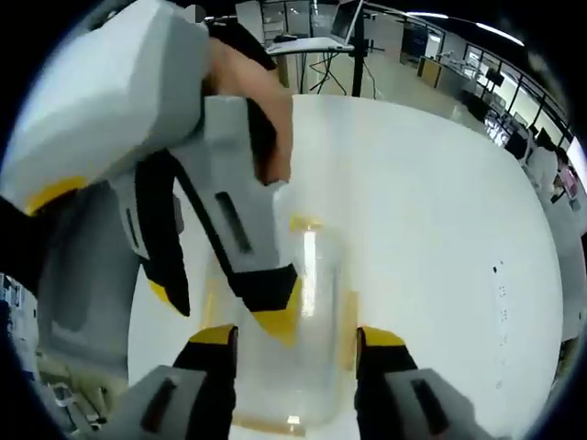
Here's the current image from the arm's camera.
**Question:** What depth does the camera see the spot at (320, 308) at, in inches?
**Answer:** approximately 7.9 in

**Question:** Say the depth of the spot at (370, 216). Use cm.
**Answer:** approximately 24.7 cm

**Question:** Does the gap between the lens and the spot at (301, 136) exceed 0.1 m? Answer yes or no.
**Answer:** yes

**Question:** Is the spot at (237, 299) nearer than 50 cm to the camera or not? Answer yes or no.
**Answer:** yes

